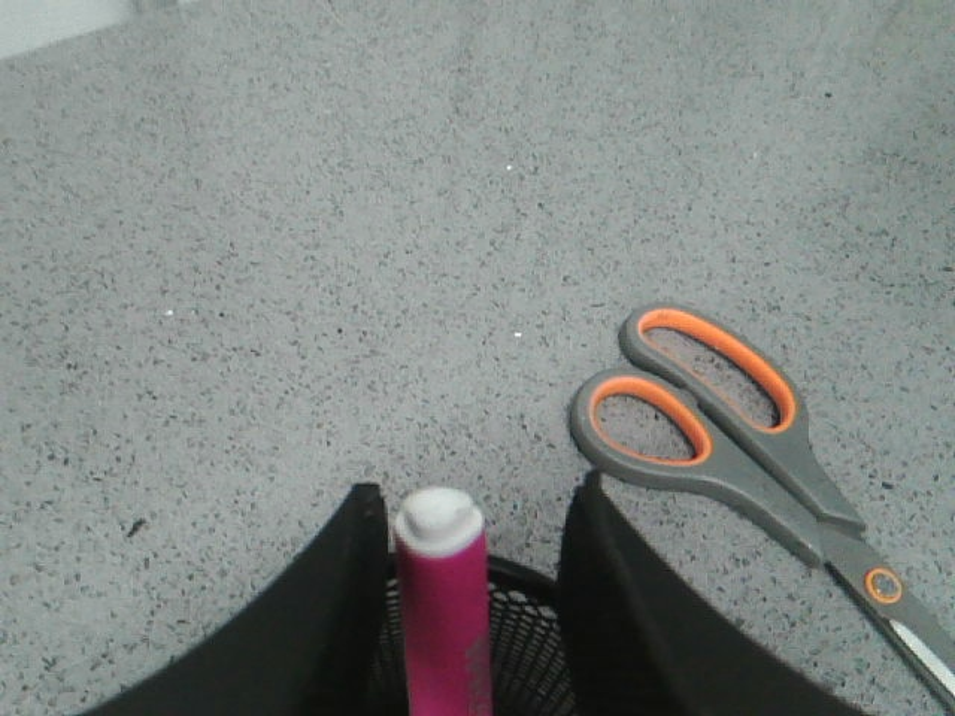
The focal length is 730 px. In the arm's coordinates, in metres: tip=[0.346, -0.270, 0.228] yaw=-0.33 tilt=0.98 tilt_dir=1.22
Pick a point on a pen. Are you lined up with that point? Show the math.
Pen: at (443, 612)
Going straight down, the gripper lands at: (473, 552)
Gap right in the image ≈ -0.004 m
Gap up in the image ≈ -0.007 m
Image right, in the arm's axes = (cos(yaw), sin(yaw)) = (cos(-0.33), sin(-0.33)) = (0.946, -0.324)
Image up, in the arm's axes = (-sin(yaw), cos(yaw)) = (0.324, 0.946)
Move = gap right · image right + gap up · image up = -0.004 · (0.946, -0.324) + (-0.007) · (0.324, 0.946) = (-0.006, -0.005) m
New position = tip + move = (0.346, -0.270) + (-0.006, -0.005) = (0.340, -0.275) m
Distance to move = √((-0.006)² + (-0.005)²) = 0.008 m
Lined up (within 0.02 m)? 0.008 < 0.02, so yes
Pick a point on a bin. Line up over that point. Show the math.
Bin: at (523, 643)
Going straight down, the gripper lands at: (473, 552)
Gap right in the image ≈ 0.013 m
Gap up in the image ≈ -0.006 m
Image right, in the arm's axes = (cos(yaw), sin(yaw)) = (cos(-0.33), sin(-0.33)) = (0.946, -0.324)
Image up, in the arm's axes = (-sin(yaw), cos(yaw)) = (0.324, 0.946)
Move = gap right · image right + gap up · image up = 0.013 · (0.946, -0.324) + (-0.006) · (0.324, 0.946) = (0.010, -0.010) m
New position = tip + move = (0.346, -0.270) + (0.010, -0.010) = (0.356, -0.280) m
Distance to move = √(0.010² + (-0.010)²) = 0.014 m
Lined up before moving (within 0.02 m)? 0.014 < 0.02, so yes
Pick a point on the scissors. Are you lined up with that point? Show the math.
Scissors: at (716, 433)
Going straight down, the gripper lands at: (473, 552)
Gap right in the image ≈ 0.091 m
Gap up in the image ≈ 0.081 m
Image right, in the arm's axes = (cos(yaw), sin(yaw)) = (cos(-0.33), sin(-0.33)) = (0.946, -0.324)
Image up, in the arm's axes = (-sin(yaw), cos(yaw)) = (0.324, 0.946)
Move = gap right · image right + gap up · image up = 0.091 · (0.946, -0.324) + 0.081 · (0.324, 0.946) = (0.112, 0.047) m
New position = tip + move = (0.346, -0.270) + (0.112, 0.047) = (0.458, -0.223) m
Distance to move = √(0.112² + 0.047²) = 0.121 m
Lined up (within 0.02 m)? 0.121 ≥ 0.02, so no
